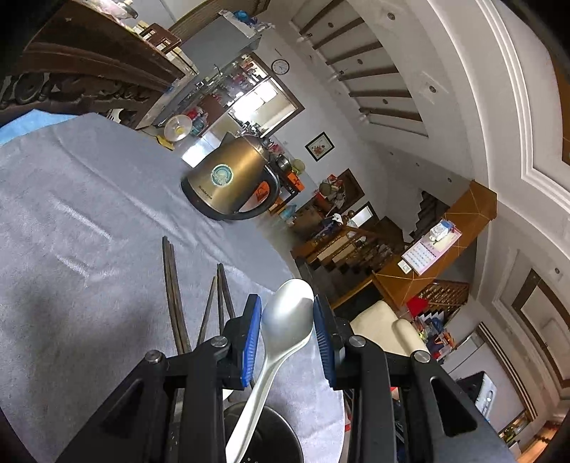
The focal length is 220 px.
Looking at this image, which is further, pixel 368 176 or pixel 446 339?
pixel 368 176

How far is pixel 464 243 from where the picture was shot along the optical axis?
1757 mm

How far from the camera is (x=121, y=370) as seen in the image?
132 mm

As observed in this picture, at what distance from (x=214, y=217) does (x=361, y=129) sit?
4.699 m

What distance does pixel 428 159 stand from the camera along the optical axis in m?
2.703

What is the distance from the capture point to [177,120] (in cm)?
191.8

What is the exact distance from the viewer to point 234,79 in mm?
3340

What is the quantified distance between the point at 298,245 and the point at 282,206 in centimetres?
85.0

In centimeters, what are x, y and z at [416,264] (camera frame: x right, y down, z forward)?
(138.6, 21.1, 198.6)

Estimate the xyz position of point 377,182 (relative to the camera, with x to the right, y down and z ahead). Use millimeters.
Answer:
(2427, -1633, 5225)

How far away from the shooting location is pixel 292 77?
3507 millimetres

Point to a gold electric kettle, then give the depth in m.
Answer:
(231,178), 0.479 m

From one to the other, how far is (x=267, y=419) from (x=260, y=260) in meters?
0.483

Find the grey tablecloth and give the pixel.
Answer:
(71, 232)

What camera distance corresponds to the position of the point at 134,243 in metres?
0.250

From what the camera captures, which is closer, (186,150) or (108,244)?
(108,244)

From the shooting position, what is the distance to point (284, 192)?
4.339 m

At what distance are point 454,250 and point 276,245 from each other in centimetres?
236.0

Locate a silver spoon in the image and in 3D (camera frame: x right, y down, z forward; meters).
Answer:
(287,322), at (0.002, 0.043, 0.115)

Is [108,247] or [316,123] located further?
[316,123]

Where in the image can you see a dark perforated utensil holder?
[265,436]
